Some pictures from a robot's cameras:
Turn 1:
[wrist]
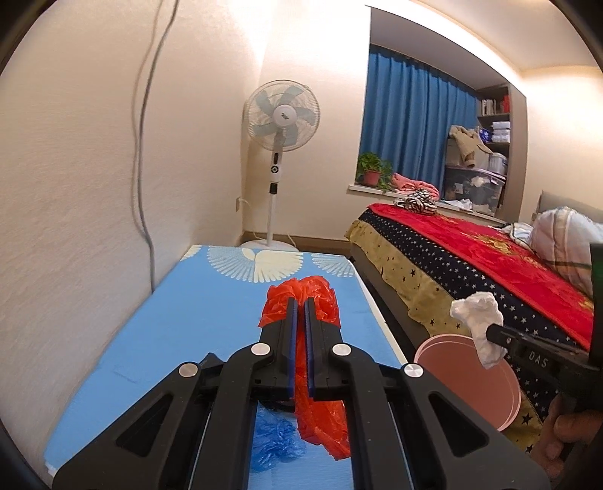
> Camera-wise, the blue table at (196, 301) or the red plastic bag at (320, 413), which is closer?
The red plastic bag is closer to the camera.
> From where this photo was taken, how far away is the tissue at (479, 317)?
That's 186 mm.
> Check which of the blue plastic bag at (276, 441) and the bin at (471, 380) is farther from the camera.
My answer is the bin.
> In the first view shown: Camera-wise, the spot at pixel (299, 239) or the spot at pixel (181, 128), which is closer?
The spot at pixel (181, 128), I think.
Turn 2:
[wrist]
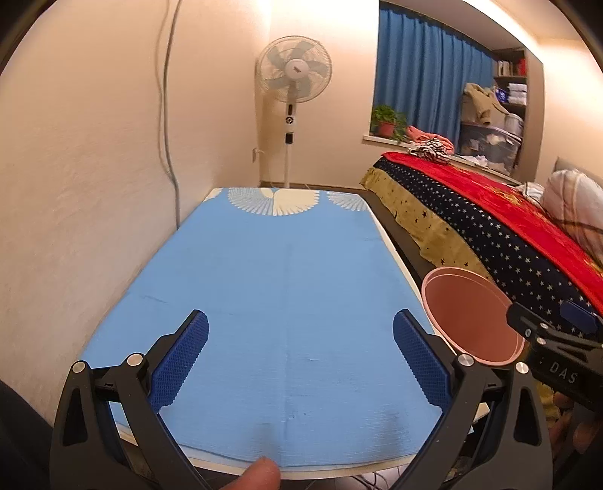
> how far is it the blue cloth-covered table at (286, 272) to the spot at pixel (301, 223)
approx 191 mm
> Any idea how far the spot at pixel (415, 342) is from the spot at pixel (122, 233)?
That's roughly 382 mm.
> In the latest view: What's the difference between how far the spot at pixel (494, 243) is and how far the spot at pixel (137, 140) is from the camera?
Close to 112 mm.
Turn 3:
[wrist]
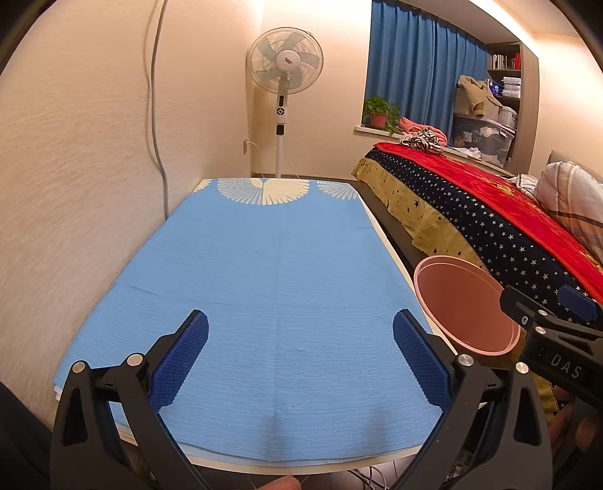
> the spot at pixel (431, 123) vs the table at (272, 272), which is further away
The spot at pixel (431, 123) is farther.
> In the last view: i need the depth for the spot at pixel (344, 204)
565 mm.
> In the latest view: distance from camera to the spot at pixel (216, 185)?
Around 636 mm.
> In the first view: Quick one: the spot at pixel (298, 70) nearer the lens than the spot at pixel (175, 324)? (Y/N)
N
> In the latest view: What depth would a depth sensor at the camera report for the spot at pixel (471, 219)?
450 mm, roughly.
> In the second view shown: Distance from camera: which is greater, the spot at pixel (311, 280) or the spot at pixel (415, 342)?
The spot at pixel (311, 280), it's more distant.
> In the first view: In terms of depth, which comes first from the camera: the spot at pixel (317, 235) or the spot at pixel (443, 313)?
Looks like the spot at pixel (443, 313).
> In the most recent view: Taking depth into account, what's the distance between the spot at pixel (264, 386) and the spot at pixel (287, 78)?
roughly 1429 mm
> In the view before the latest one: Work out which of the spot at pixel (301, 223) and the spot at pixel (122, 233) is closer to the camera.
Closer: the spot at pixel (122, 233)
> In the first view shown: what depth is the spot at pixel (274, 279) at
The depth is 548 mm.
